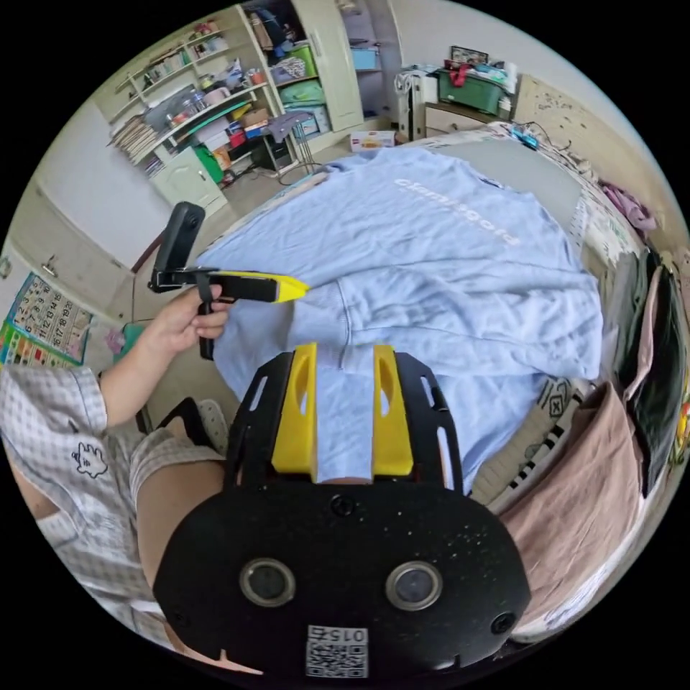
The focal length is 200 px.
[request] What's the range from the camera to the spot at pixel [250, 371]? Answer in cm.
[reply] 26.8
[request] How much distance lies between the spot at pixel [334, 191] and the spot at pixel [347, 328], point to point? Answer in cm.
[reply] 34.4
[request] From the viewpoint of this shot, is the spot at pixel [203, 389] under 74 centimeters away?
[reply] nope
